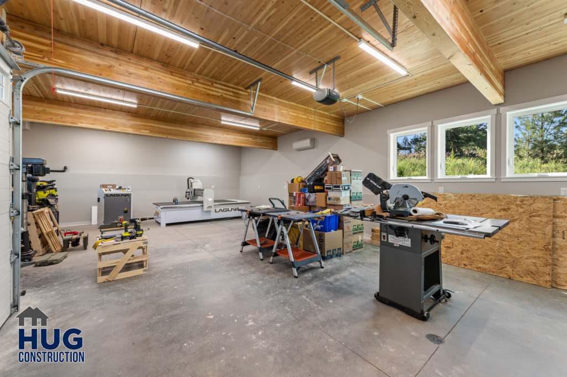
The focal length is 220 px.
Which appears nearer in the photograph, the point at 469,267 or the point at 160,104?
the point at 469,267

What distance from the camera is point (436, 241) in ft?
7.91

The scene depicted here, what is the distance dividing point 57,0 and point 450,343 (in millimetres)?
5392

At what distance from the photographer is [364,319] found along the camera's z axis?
7.37 feet

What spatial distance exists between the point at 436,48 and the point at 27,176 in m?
6.68

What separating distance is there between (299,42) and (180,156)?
24.5 feet

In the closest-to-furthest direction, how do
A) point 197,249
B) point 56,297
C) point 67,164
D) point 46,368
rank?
1. point 46,368
2. point 56,297
3. point 197,249
4. point 67,164

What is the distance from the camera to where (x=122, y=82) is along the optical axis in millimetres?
3379

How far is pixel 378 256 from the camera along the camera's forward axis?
14.0 feet

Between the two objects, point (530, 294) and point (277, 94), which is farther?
point (277, 94)

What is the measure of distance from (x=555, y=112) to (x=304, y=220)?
446 cm

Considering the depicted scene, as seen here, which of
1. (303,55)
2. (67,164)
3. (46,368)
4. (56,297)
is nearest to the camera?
(46,368)

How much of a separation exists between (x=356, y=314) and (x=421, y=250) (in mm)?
959

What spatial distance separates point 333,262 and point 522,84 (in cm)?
441

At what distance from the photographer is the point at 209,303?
2523mm

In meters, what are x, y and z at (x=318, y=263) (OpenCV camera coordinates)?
(0.62, 1.36, 3.92)

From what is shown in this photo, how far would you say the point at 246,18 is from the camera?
273cm

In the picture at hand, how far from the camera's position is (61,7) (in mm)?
2602

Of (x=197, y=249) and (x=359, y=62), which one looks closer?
(x=359, y=62)

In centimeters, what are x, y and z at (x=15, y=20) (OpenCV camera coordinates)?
(-343, -214, 279)

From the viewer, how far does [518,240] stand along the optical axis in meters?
3.23

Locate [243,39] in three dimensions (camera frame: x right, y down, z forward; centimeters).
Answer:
(-57, -211, 308)

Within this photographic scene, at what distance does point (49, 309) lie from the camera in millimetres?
2359
